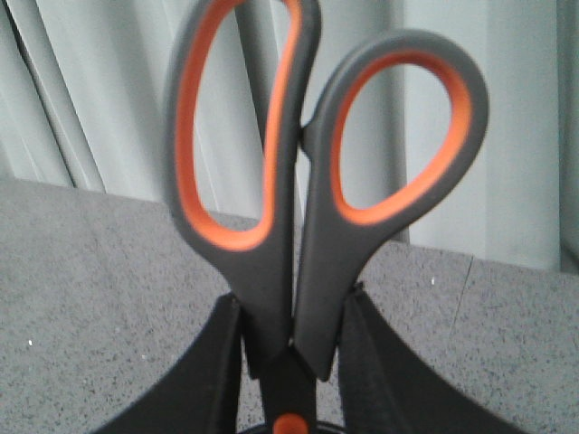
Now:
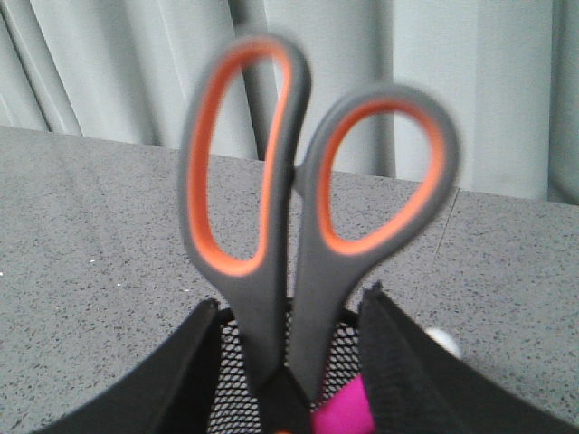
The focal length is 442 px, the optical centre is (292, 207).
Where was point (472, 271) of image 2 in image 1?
[488, 349]
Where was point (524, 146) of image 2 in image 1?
[535, 219]
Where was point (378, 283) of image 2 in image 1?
hidden
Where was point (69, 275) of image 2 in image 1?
[95, 345]
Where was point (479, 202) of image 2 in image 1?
[493, 272]
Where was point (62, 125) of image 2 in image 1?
[87, 181]
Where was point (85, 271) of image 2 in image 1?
[110, 341]
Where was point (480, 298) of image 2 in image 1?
[497, 379]
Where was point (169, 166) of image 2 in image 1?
hidden
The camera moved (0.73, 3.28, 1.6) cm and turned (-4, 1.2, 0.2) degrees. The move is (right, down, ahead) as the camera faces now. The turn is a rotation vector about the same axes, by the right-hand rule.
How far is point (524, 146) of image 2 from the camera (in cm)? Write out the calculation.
In image 1: (535, 219)
Lens distortion: small
With the camera's turn undone = (535, 219) rotated by (4, -1.2, -0.2) degrees = (523, 187)
Parallax in y = 187 - 146 = 41 px
Pixels from centre = 187 - 207 = -20 px
Depth = (focal length × move down - pixels from centre × move ahead) / parallax = (442 × 3.28 - (-20) × 1.6) / 41 = (1449.76 - (-32)) / 41 = 1481.76 / 41 = 36.1 cm
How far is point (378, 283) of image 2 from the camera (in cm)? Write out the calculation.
In image 1: hidden, so can't triangulate
Depth by eye ≈ 29.1 cm
